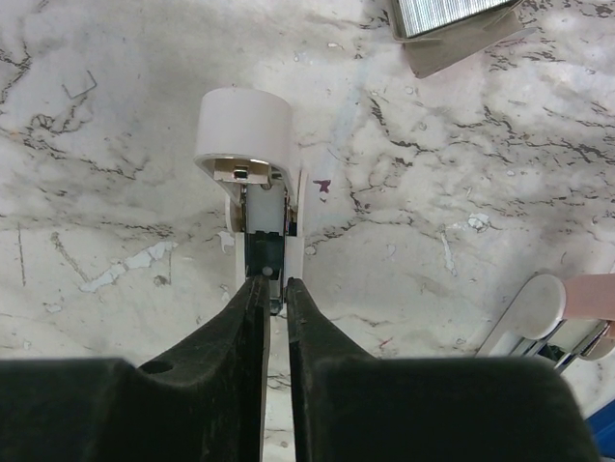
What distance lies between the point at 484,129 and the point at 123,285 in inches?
6.42

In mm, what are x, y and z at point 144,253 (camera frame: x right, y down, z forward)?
(-71, 10, 179)

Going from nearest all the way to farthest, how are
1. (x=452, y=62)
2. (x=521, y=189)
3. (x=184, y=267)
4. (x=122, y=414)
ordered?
(x=122, y=414) → (x=452, y=62) → (x=521, y=189) → (x=184, y=267)

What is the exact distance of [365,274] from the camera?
0.177 meters

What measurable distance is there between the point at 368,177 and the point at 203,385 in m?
0.122

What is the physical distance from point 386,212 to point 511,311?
2.68 inches

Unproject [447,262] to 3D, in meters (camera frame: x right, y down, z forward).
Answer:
(0.057, 0.013, 0.173)

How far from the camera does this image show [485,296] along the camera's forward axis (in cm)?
17.7

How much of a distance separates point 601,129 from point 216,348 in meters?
0.151

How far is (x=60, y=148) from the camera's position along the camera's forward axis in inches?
6.44

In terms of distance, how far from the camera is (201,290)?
0.185 metres

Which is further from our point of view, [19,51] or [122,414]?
[19,51]

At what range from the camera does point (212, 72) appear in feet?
0.491

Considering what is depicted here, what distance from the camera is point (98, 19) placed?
145 mm

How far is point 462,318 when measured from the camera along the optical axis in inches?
7.17

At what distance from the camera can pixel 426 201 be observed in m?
0.163

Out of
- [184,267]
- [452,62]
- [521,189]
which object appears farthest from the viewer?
[184,267]

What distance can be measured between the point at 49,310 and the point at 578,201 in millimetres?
233

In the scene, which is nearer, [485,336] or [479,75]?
[479,75]

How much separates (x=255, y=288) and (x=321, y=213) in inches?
1.99

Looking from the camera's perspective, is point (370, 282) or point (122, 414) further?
point (370, 282)

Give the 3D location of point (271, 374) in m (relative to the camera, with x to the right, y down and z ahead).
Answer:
(-0.017, 0.069, 0.200)

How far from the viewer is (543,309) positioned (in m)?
0.157
